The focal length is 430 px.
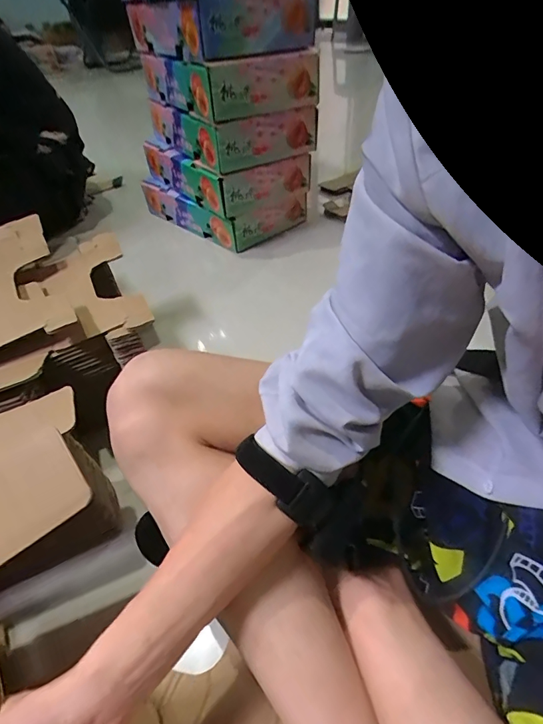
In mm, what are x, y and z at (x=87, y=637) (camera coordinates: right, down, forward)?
(-185, 277, 432)

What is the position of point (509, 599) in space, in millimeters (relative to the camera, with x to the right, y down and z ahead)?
(189, 189, 341)

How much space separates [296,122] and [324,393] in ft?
2.695

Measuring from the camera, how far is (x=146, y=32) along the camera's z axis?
3.338ft

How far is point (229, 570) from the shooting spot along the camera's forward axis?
30.4 centimetres

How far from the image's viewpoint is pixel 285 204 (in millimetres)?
1063

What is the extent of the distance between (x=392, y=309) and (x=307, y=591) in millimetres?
229

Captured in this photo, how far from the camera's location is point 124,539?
504 millimetres

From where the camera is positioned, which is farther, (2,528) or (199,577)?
(2,528)

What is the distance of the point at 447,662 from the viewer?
32.3 centimetres

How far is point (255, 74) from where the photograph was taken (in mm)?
810

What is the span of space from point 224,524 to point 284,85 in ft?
2.800

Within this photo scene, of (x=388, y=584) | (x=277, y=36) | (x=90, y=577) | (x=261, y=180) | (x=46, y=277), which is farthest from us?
(x=261, y=180)

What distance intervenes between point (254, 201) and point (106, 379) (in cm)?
58.9

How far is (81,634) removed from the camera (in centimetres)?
43.4

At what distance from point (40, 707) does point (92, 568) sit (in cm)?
22.6

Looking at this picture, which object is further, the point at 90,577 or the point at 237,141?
the point at 237,141

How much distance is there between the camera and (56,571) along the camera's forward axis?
1.583ft

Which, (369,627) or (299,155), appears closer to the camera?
(369,627)

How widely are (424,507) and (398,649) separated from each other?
0.116 metres

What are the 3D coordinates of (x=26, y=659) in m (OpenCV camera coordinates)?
(-0.238, 0.289, 0.418)

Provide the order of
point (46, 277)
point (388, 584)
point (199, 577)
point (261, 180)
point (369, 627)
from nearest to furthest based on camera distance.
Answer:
point (199, 577) → point (369, 627) → point (388, 584) → point (46, 277) → point (261, 180)

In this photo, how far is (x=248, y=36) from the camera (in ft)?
2.555
